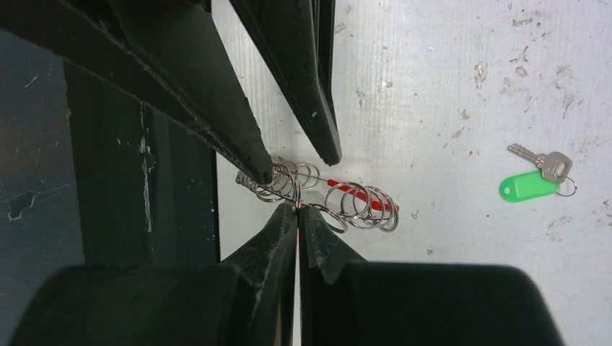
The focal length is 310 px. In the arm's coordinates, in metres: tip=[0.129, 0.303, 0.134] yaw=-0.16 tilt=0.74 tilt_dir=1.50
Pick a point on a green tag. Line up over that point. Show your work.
Green tag: pixel (525, 187)
Spot straight below the gripper: (311, 173)
Gap right in the picture ≈ 0.184 m
Gap up in the picture ≈ -0.010 m
Picture right, in the arm's axes = (cos(yaw), sin(yaw)) = (cos(-0.16), sin(-0.16)) = (0.987, -0.159)
Picture up, in the arm's axes = (-sin(yaw), cos(yaw)) = (0.159, 0.987)
Move = gap right × picture right + gap up × picture up = 0.184 × (0.987, -0.159) + (-0.010) × (0.159, 0.987) = (0.180, -0.039) m
New position = tip + move = (0.129, 0.303) + (0.180, -0.039) = (0.309, 0.264) m
Distance to move = √(0.180² + (-0.039)²) = 0.184 m
Already lined up (within 0.02 m)? 0.184 ≥ 0.02, so no
